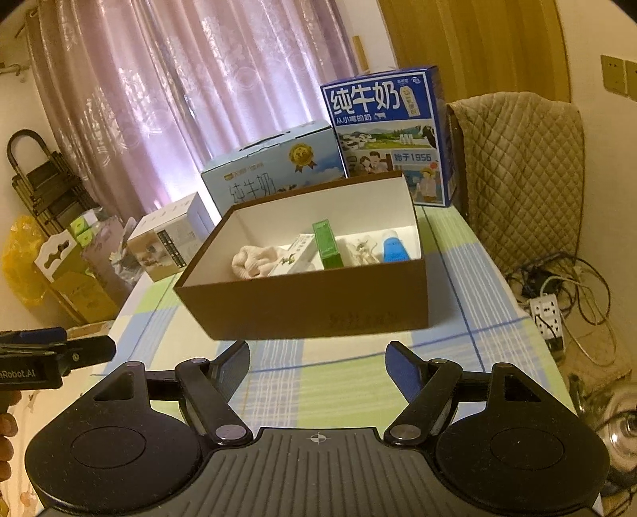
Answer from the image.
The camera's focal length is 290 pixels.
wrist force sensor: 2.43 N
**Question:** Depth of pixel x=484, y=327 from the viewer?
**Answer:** 33.4 cm

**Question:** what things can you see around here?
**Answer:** boxes, checkered tablecloth, curtains, covered chair, power strip, cables, black gripper

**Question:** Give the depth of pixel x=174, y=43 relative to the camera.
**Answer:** 100.9 cm

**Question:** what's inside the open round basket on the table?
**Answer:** the open container on the table is actually a rectangular box, with a green box, a blue item and some white things in it.

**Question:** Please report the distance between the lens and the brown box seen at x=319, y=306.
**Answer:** 36.4 cm

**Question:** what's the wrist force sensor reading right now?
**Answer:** the wrist force sensor reads 2.43 N.

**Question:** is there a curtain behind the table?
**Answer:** yes, there's a pinkish-purple curtain behind it.

